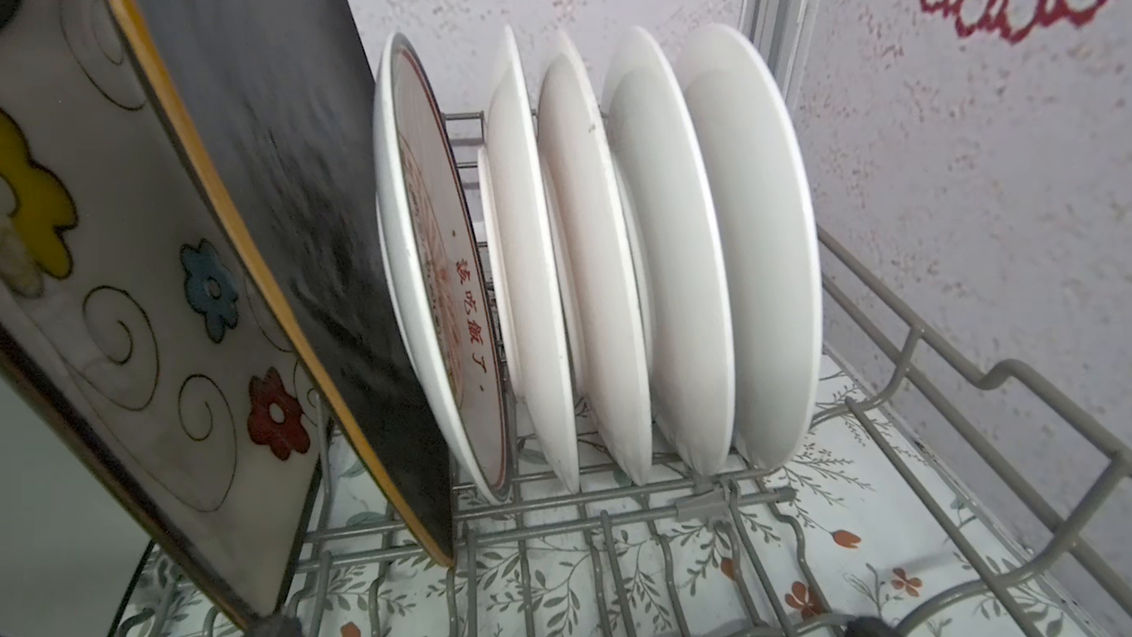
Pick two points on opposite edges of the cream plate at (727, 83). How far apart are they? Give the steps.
Physical size ≈ 2.8 cm
Edge pixels: (723, 248), (815, 234)
Size in the image = √((815 − 723)² + (248 − 234)²) = 93 px
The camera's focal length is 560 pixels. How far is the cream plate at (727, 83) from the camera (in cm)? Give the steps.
Depth = focal length × physical size / size in the image = 560 × 2.8 / 93 = 16.9 cm
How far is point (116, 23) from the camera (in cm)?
10.3
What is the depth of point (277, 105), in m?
0.164
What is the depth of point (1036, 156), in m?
0.278
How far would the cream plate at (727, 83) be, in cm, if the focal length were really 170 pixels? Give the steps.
Depth = focal length × physical size / size in the image = 170 × 2.8 / 93 = 5.1 cm
